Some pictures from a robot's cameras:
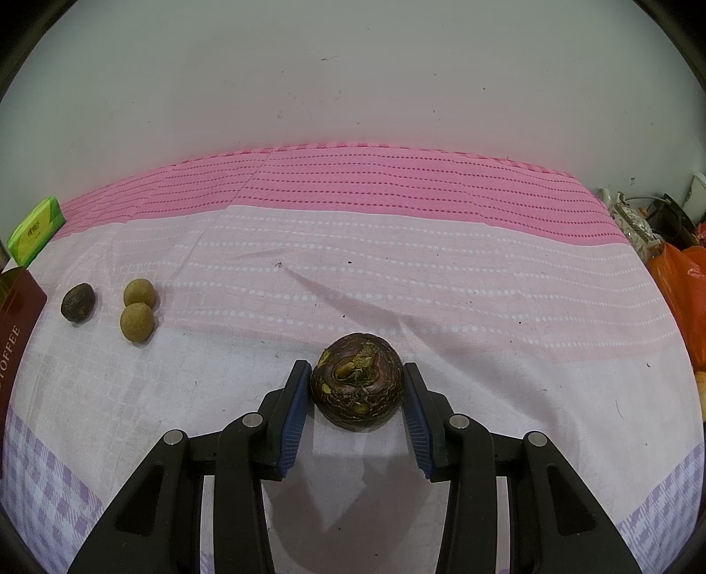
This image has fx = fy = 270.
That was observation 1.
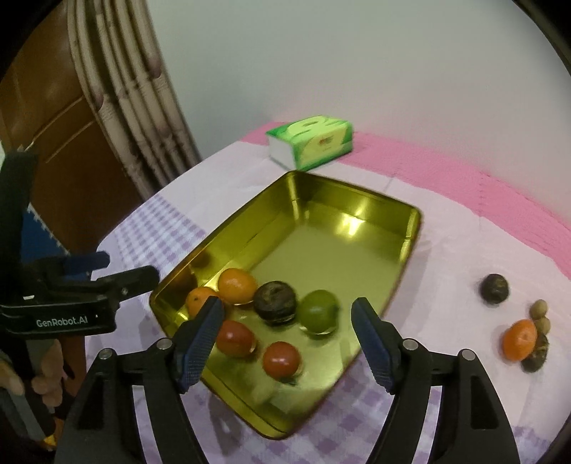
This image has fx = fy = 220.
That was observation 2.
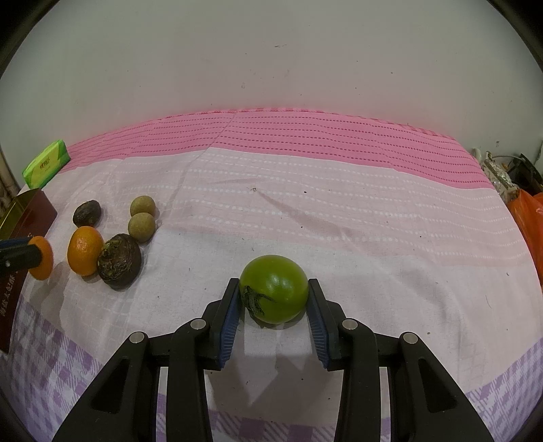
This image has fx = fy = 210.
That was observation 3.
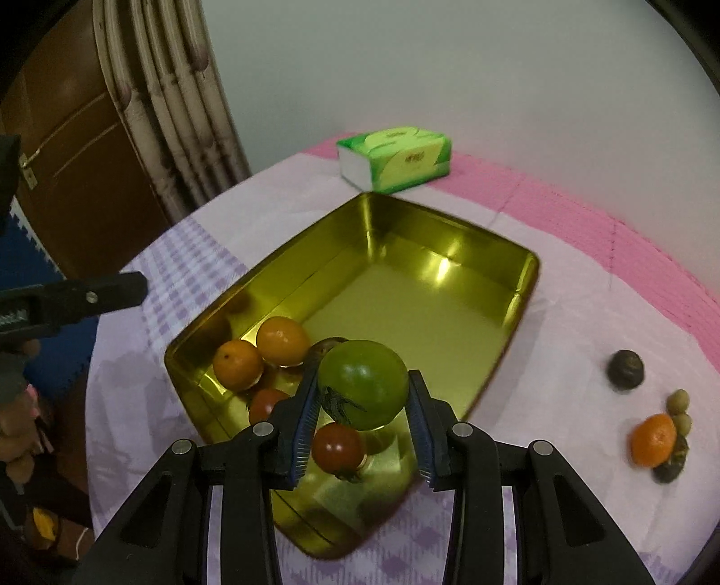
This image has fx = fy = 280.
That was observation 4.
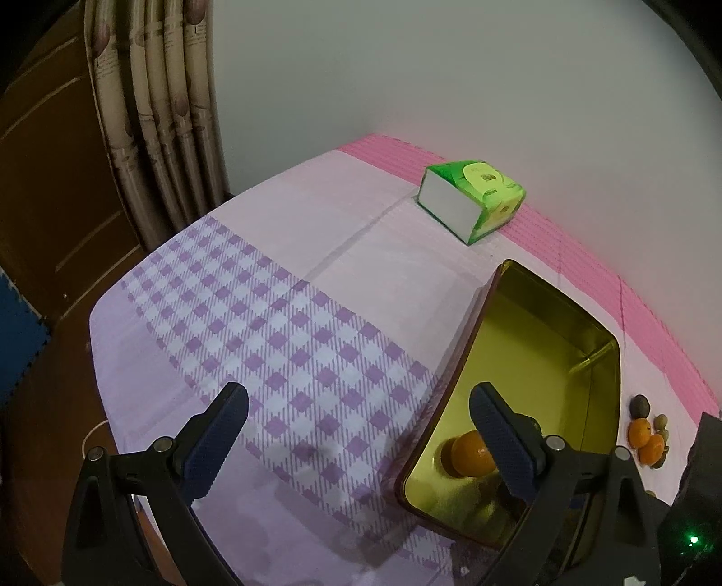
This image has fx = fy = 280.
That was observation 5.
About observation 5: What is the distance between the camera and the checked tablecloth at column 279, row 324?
Close to 225 millimetres.
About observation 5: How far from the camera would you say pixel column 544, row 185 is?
Pixel column 544, row 185 sits about 374 millimetres away.
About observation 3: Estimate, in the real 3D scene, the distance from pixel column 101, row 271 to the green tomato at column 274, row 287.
They're about 123 millimetres apart.
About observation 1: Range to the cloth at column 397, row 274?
Close to 163 millimetres.
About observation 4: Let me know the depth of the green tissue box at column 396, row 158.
304 millimetres or so.
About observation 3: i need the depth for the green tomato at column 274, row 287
It's roughly 96 millimetres from the lens.
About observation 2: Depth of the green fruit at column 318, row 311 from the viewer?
About 161 millimetres from the camera.
